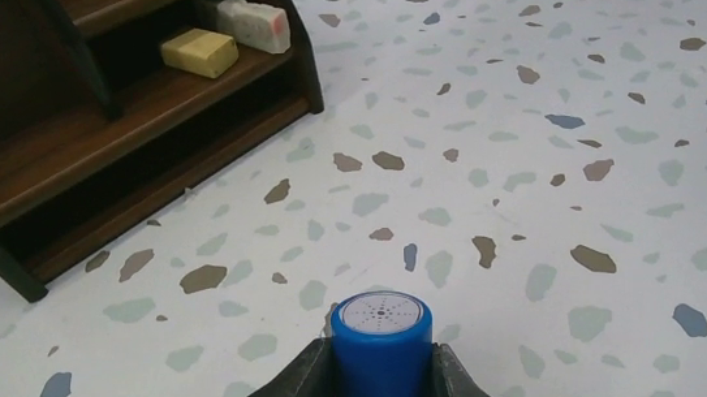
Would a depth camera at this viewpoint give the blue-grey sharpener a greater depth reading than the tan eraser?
No.
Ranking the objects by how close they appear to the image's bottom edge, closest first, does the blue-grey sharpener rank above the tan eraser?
Yes.
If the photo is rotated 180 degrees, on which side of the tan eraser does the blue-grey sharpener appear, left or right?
Left.
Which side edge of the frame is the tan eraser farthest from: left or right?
Right.
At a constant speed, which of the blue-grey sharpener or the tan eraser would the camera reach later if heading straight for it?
The tan eraser.
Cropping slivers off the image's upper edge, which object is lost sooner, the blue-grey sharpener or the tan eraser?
The tan eraser.
